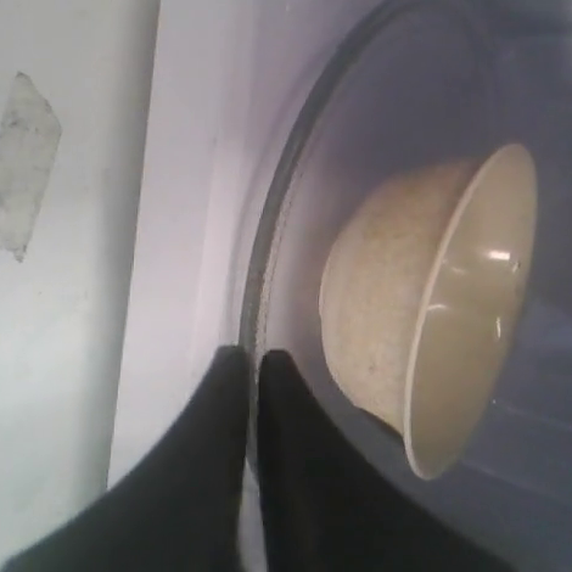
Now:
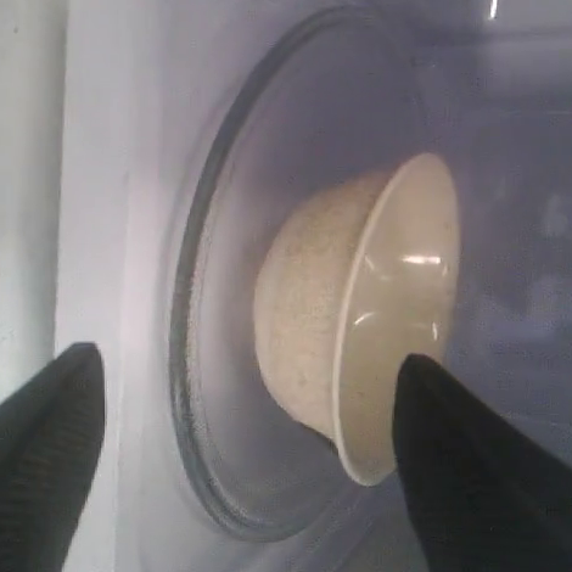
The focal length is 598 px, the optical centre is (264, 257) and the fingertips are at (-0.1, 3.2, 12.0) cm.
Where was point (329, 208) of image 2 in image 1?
[411, 193]
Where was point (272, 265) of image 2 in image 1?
[346, 247]
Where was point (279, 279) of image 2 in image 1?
[354, 261]
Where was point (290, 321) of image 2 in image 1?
[363, 305]
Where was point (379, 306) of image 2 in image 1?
[448, 299]
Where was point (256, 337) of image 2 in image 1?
[323, 320]
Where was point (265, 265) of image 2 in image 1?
[338, 247]
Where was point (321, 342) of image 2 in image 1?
[396, 331]
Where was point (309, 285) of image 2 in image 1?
[387, 271]
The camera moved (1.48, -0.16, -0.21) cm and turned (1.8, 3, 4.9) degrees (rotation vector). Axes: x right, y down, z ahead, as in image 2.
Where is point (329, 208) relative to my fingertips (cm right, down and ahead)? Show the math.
In image 1: (411, 193)
Lens distortion: small
Corrected for the turn = (411, 193) rotated by (-1.8, -3, -4.9) degrees = (373, 202)
Disparity in x = 373 - 329 = 44 px
Pixels from centre = 373 - 264 = 109 px
Depth = (focal length * move right - pixels from centre * move ahead) / disparity = (598 * 1.48 - 109 * (-0.21)) / 44 = (885.04 - (-22.89)) / 44 = 907.93 / 44 = 20.6 cm
Right of the camera = (x - centre x) * depth / focal length = (329 - 264) * 20.6 / 598 = 2.2 cm
Down from the camera = (y - centre y) * depth / focal length = (208 - 257) * 20.6 / 598 = -1.7 cm
From the fingertips = (right, down, depth) - fingertips = (2.2, -1.7, 20.6) - (-0.1, 3.2, 12.0) = (2.3, -4.9, 8.6) cm
Between the fingers? no
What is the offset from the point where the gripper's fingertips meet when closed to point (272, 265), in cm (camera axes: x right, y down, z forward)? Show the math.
In image 1: (346, 247)
Lens distortion: small
Corrected for the turn = (346, 247) rotated by (-1.8, -3, -4.9) degrees = (314, 260)
Disparity in x = 314 - 272 = 42 px
Pixels from centre = 314 - 264 = 50 px
Depth = (focal length * move right - pixels from centre * move ahead) / disparity = (598 * 1.48 - 50 * (-0.21)) / 42 = (885.04 - (-10.5)) / 42 = 895.54 / 42 = 21.3 cm
Right of the camera = (x - centre x) * depth / focal length = (272 - 264) * 21.3 / 598 = 0.3 cm
Down from the camera = (y - centre y) * depth / focal length = (265 - 257) * 21.3 / 598 = 0.3 cm
From the fingertips = (right, down, depth) - fingertips = (0.3, 0.3, 21.3) - (-0.1, 3.2, 12.0) = (0.4, -2.9, 9.3) cm
Between the fingers? no
